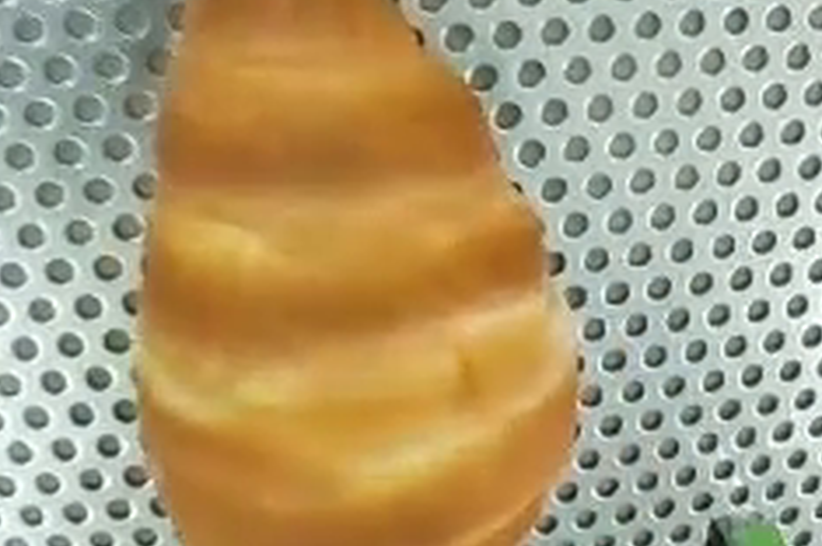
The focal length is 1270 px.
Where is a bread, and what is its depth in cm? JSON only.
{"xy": [358, 362], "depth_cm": 17.2}
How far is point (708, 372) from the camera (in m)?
0.232
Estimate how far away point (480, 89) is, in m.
0.211
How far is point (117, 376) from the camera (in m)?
0.218
